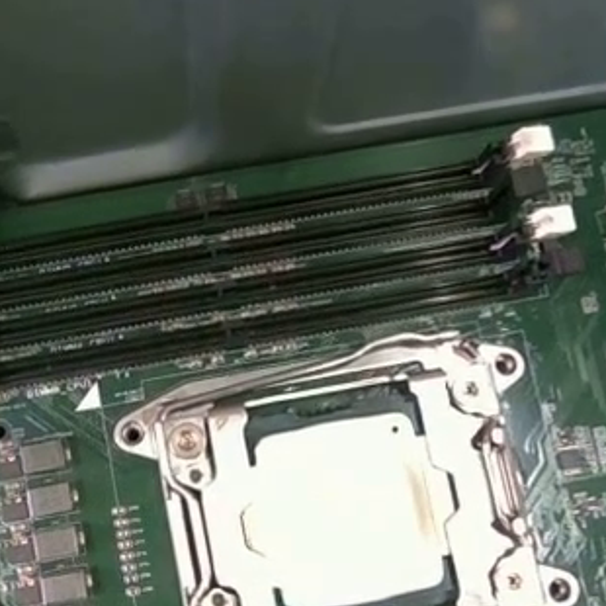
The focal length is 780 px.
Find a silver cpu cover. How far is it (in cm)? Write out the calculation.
Location: (343, 489)
Endpoints: (177, 551), (518, 473)
Span in the image = √((518 - 177)² + (551 - 473)²) = 350 px
True span ≈ 8.3 cm
Depth = focal length · true span / span in the image = 780 · 8.3 / 350 = 18.5 cm
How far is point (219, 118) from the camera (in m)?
0.18
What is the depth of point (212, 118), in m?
0.18
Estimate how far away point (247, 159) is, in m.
0.20
